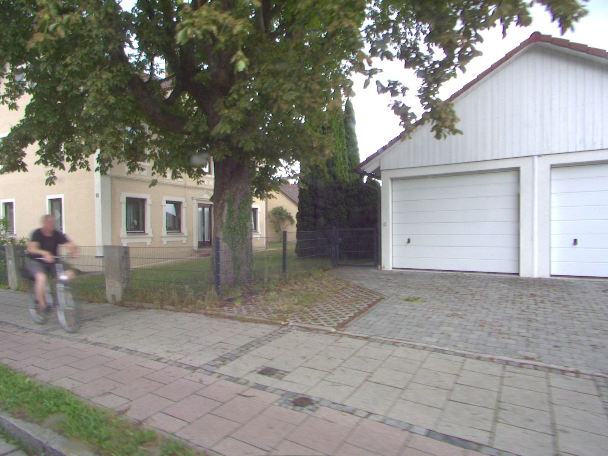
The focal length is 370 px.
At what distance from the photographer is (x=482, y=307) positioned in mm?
5960

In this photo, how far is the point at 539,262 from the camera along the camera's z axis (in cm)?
803

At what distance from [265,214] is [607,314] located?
741 inches

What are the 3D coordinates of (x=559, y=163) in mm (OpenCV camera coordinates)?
(5220, -1275, 7869)

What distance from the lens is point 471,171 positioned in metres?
8.70

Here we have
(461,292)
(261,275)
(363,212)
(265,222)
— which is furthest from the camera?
(265,222)

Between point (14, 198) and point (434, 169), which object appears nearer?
point (434, 169)

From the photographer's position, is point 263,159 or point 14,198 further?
point 14,198

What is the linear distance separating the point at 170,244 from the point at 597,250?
14418 mm

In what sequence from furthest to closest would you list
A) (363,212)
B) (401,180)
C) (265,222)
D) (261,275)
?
1. (265,222)
2. (363,212)
3. (401,180)
4. (261,275)

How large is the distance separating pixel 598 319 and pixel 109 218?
549 inches

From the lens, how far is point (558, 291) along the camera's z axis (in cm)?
696

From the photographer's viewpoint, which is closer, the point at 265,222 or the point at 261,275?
the point at 261,275

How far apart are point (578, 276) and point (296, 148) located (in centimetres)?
635

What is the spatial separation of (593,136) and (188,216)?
48.0ft

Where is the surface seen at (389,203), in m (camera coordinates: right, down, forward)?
(2.16, -0.59, 9.65)

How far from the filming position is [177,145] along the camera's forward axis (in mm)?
6796

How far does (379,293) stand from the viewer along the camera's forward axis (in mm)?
7021

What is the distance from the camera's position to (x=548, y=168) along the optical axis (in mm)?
7959

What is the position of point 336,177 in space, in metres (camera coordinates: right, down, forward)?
(1.27, -1.95, 15.05)

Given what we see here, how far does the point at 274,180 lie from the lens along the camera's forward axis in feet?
28.5

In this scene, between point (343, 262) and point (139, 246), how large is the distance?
8.21m

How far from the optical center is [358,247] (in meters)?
13.5
